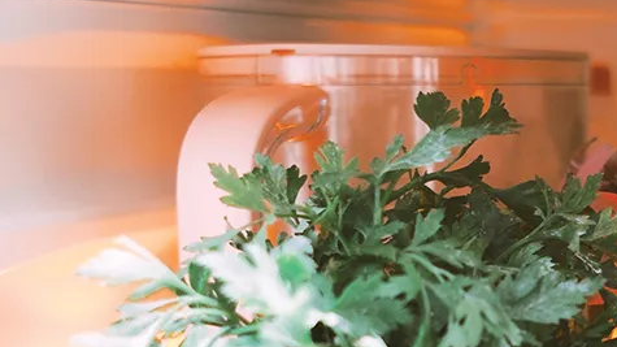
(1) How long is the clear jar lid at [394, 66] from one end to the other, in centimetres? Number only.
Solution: 16.5
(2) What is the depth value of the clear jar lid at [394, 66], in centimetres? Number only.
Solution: 84.1
